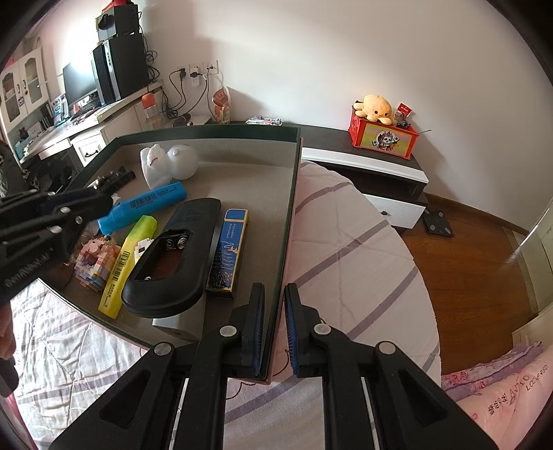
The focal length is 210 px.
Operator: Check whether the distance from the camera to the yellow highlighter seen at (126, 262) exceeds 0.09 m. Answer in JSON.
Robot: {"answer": true}
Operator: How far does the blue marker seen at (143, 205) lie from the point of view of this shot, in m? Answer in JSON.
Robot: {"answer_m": 0.185}
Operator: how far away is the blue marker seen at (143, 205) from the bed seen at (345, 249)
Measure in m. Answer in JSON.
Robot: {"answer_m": 0.200}
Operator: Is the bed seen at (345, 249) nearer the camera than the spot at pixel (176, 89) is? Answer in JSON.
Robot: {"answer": true}
